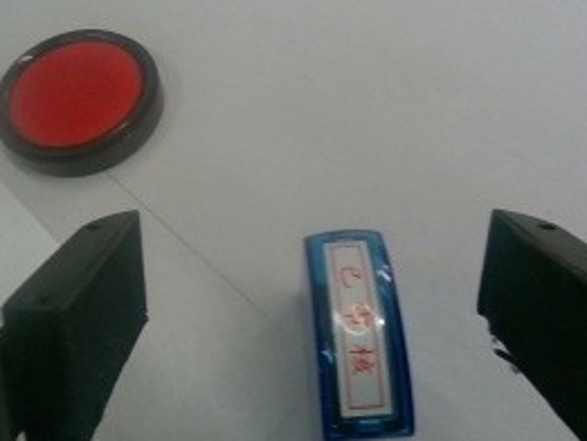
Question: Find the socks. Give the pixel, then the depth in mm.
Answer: Not visible.

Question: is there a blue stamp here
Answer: Yes.

